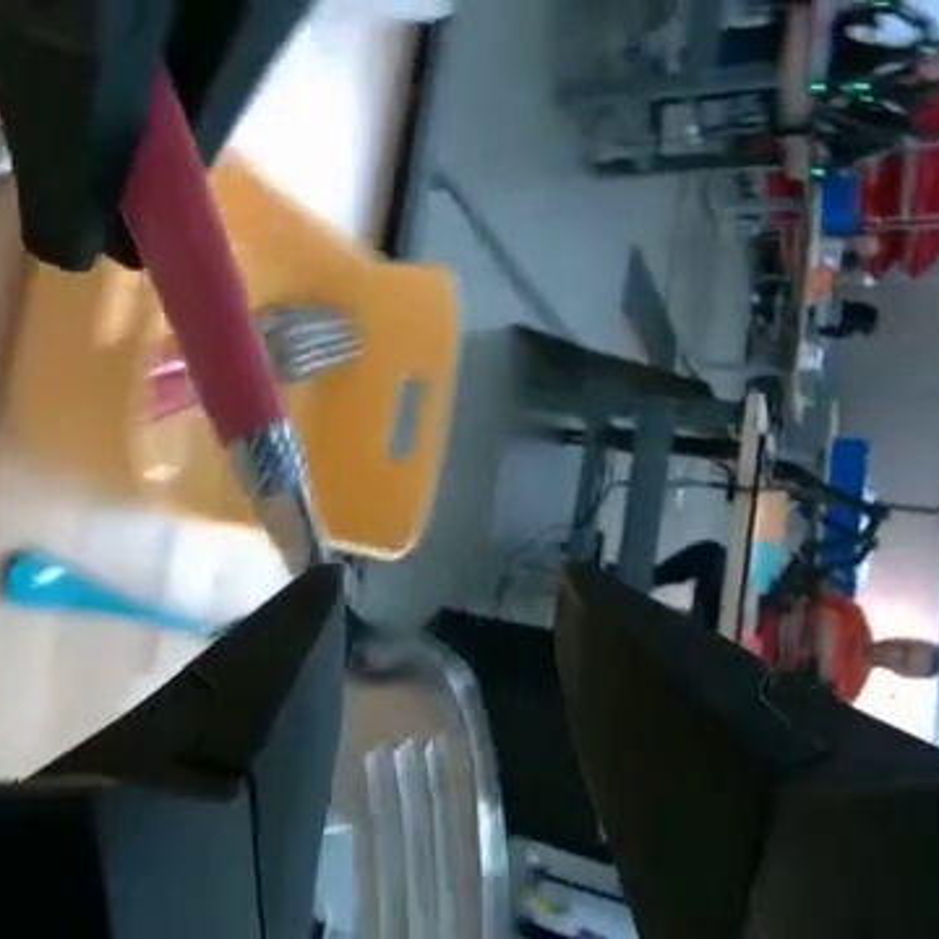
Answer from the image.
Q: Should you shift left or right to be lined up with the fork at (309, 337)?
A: Left.
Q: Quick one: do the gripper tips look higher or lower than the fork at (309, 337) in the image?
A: Lower.
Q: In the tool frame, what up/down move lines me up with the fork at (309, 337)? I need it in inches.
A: Down 1.3 inches.
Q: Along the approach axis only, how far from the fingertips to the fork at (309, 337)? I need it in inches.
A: Approx. 12.4 inches.
